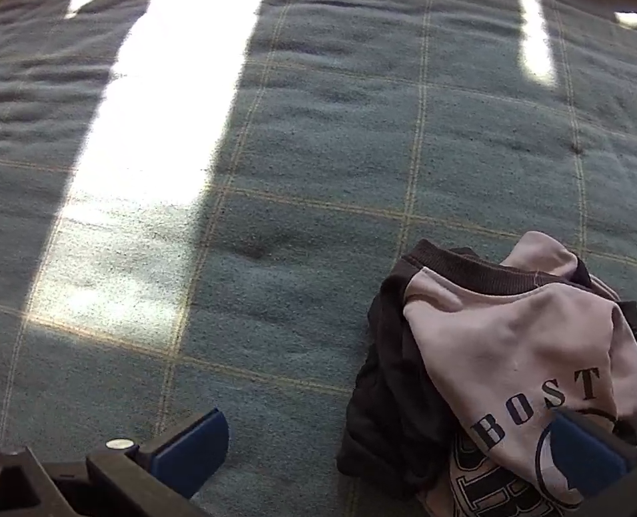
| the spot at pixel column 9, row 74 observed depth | 52.2 cm. |
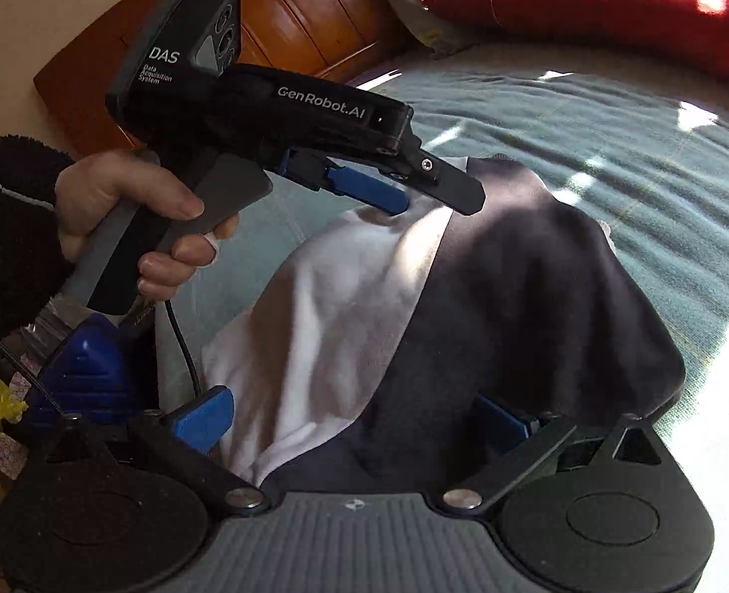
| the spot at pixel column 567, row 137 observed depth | 30.5 cm. |
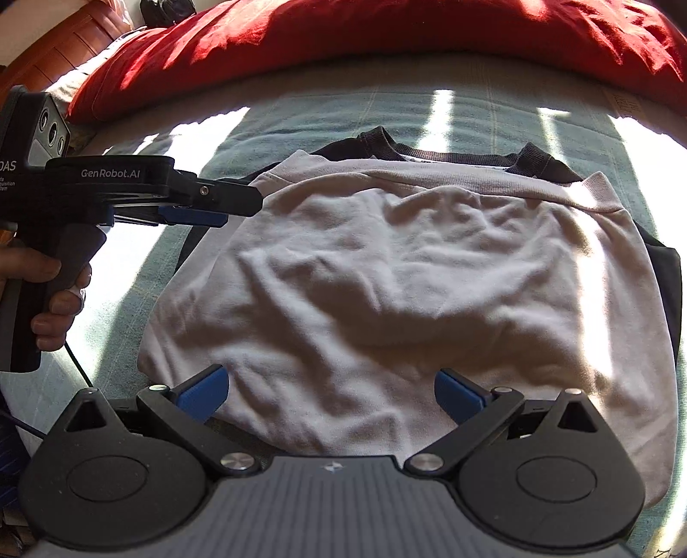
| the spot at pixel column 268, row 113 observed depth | 42.0 cm. |
